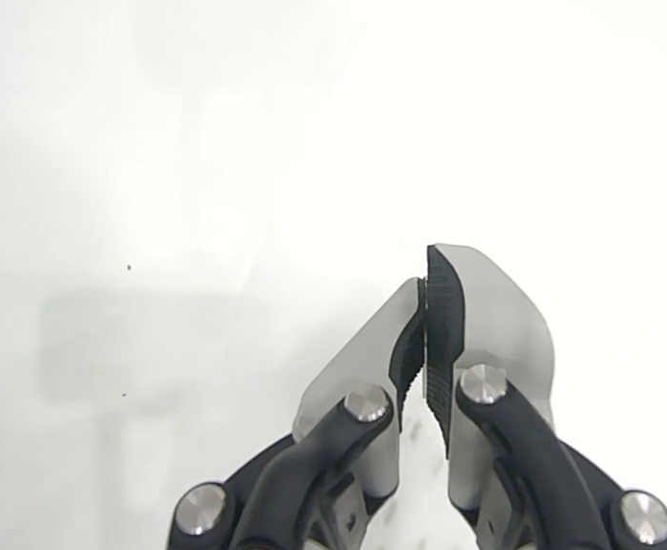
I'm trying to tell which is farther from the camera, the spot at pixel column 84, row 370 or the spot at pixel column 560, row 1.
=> spot at pixel column 560, row 1
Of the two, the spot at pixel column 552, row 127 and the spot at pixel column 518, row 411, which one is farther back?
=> spot at pixel column 552, row 127
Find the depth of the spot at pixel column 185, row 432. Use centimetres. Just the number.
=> 15.8
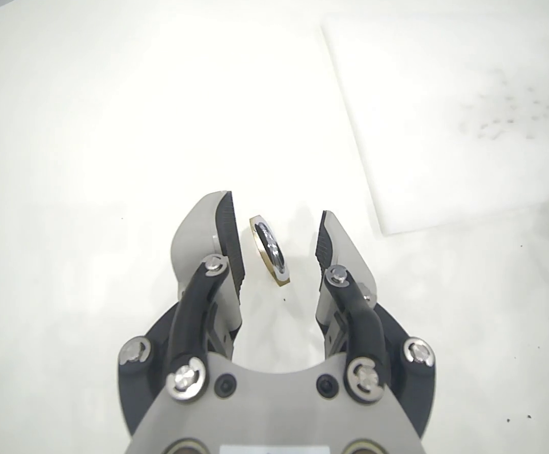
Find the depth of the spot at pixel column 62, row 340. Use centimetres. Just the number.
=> 17.0
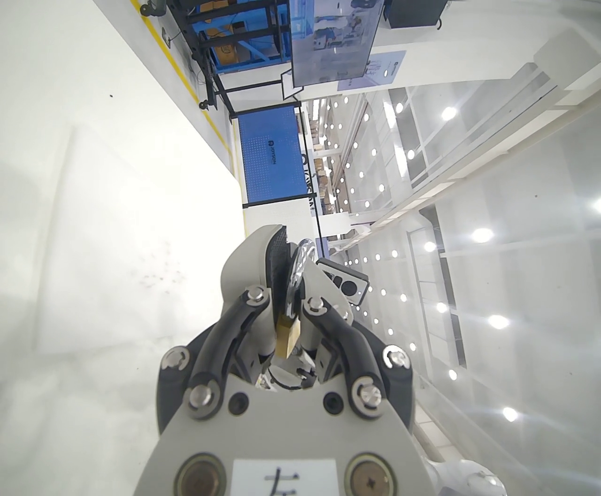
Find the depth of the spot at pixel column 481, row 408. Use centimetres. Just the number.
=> 498.6
